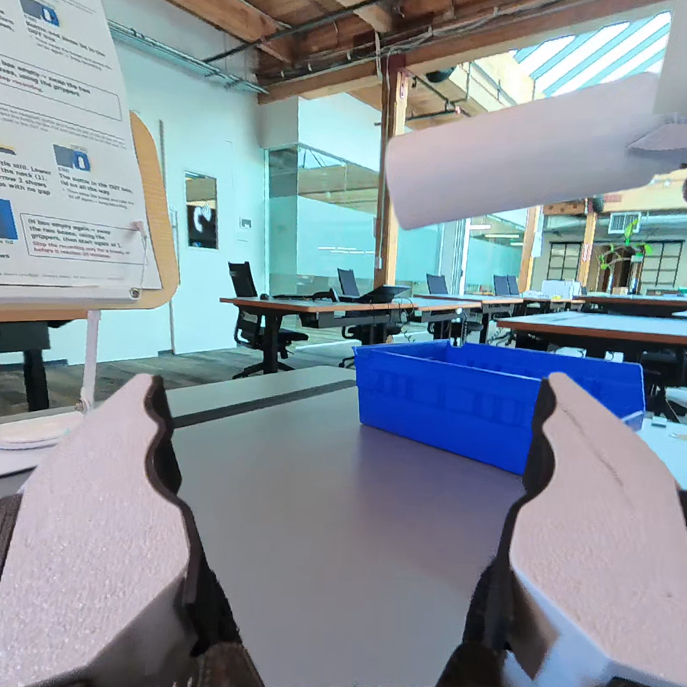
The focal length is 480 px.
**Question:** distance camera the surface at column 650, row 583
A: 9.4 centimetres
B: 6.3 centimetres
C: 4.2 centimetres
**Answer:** B

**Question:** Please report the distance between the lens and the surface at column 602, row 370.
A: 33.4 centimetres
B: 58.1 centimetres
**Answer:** B

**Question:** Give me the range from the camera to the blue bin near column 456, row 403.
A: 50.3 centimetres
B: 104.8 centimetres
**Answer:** A

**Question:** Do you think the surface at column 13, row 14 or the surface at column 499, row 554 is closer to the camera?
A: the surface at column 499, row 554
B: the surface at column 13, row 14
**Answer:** A

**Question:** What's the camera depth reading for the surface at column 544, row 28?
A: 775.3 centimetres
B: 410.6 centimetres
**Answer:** B

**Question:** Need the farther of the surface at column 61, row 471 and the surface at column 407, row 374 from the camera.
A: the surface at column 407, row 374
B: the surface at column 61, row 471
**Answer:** A

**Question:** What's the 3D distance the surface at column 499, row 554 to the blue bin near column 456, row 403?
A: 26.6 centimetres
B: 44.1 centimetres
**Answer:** B

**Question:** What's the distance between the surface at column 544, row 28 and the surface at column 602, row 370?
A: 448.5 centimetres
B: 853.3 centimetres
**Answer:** A

